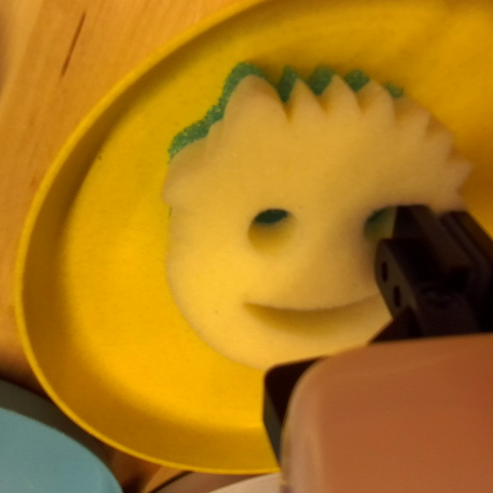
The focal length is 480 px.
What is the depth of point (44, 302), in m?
0.18
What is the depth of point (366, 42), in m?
0.16
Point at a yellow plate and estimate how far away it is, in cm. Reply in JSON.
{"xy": [81, 301], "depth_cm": 19.7}
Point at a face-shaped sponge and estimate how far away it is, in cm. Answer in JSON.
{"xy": [309, 264], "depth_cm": 15.5}
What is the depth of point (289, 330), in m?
0.17
